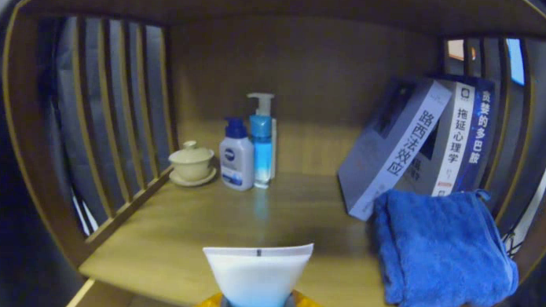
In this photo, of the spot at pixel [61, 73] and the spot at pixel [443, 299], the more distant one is the spot at pixel [61, 73].
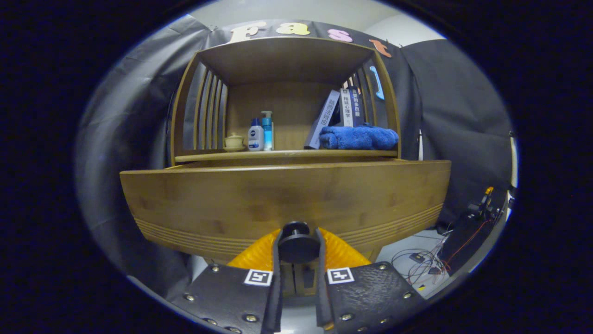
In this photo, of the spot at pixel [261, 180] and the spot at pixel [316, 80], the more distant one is the spot at pixel [316, 80].
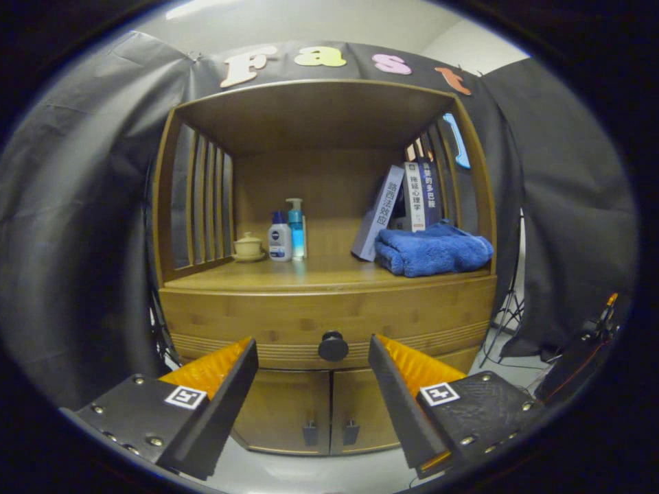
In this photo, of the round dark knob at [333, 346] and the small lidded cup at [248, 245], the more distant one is the small lidded cup.
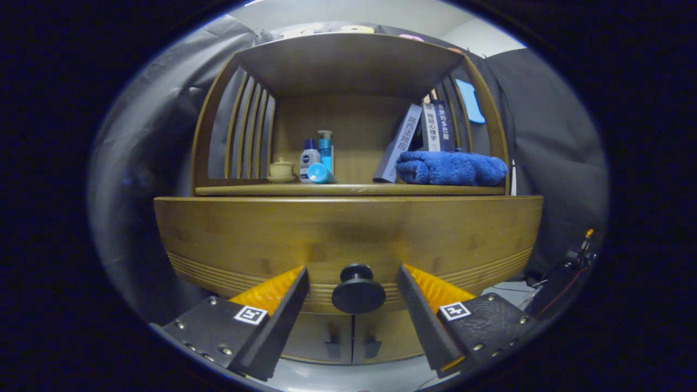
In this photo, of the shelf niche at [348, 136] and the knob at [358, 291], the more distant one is the shelf niche.
